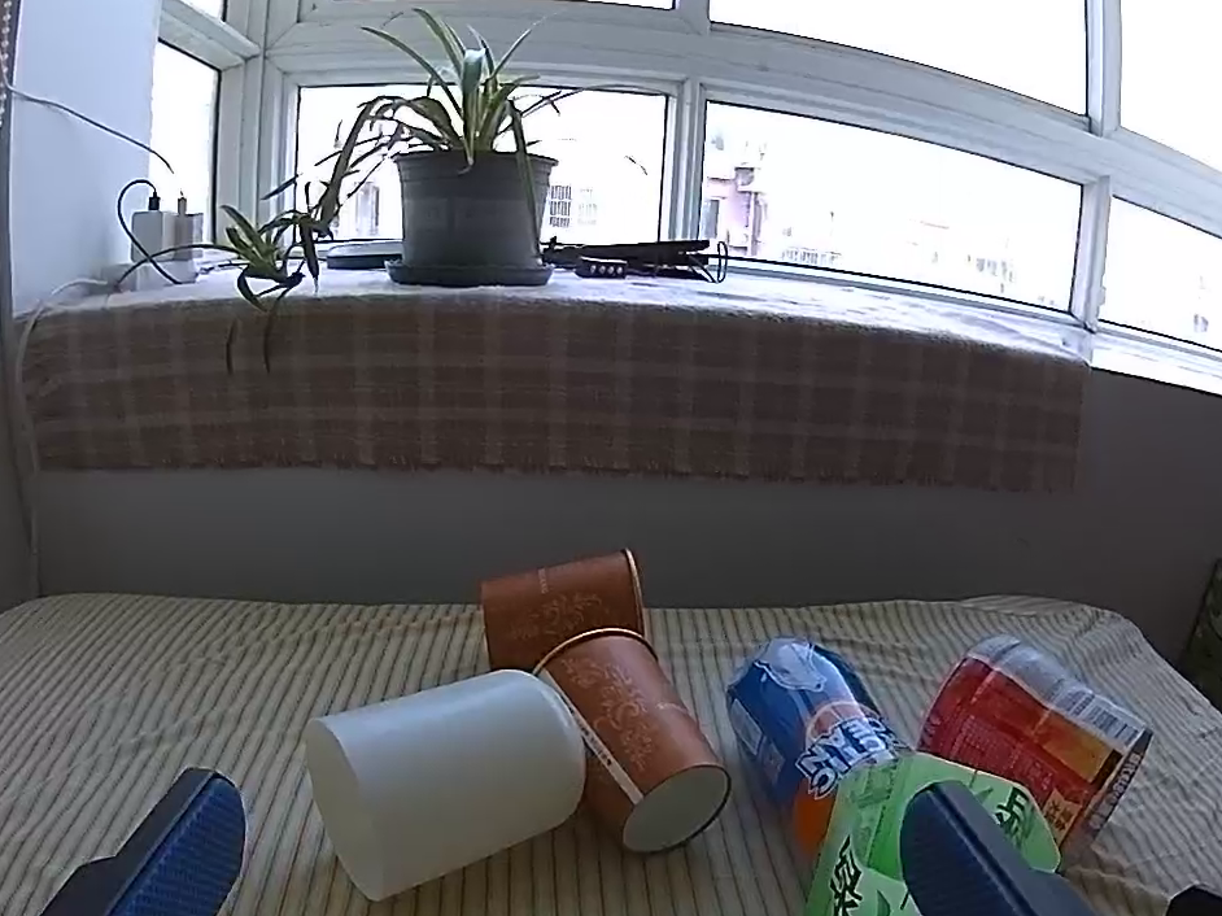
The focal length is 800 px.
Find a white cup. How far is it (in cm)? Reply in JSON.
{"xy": [446, 788], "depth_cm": 27.5}
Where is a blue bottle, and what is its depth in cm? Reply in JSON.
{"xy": [810, 736], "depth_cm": 31.5}
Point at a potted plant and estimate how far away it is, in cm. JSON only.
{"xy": [472, 191], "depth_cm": 60.9}
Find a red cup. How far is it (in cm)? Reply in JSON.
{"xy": [1030, 736], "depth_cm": 29.5}
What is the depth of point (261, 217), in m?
1.157
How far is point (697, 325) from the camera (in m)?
0.570
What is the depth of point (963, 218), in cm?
129.9
